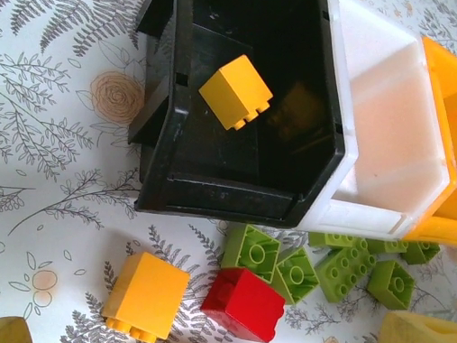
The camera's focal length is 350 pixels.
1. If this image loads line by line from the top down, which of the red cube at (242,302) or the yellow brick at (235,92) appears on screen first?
The yellow brick
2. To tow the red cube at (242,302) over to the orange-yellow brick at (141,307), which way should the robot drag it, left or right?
Left
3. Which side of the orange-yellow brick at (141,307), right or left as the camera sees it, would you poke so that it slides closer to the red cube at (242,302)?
Left
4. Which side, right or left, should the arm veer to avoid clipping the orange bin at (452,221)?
Left
